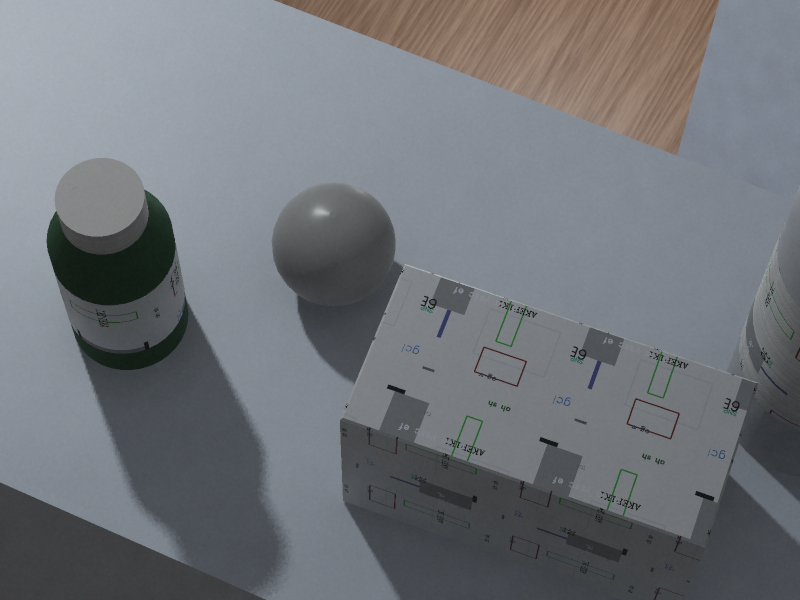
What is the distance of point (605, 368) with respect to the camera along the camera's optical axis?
26.20 inches

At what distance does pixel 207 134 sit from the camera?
0.793m

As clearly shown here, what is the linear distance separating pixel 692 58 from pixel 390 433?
2.923 feet

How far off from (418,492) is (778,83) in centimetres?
34.8

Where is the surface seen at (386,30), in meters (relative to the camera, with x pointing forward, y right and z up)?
(1.497, -0.010, 0.200)

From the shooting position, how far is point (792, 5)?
900mm

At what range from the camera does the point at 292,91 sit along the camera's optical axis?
802 millimetres

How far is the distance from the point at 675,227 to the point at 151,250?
21.1 cm

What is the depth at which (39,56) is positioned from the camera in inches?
31.79

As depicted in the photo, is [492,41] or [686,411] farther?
[492,41]

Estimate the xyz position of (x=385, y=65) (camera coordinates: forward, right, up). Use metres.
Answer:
(0.808, -0.006, 0.094)

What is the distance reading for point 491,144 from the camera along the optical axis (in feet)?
2.599

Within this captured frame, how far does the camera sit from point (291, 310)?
760 mm

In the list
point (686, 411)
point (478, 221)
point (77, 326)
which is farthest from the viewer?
point (478, 221)

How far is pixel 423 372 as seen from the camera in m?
0.664

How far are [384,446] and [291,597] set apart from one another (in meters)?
0.081

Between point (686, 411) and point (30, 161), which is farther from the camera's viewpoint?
point (30, 161)
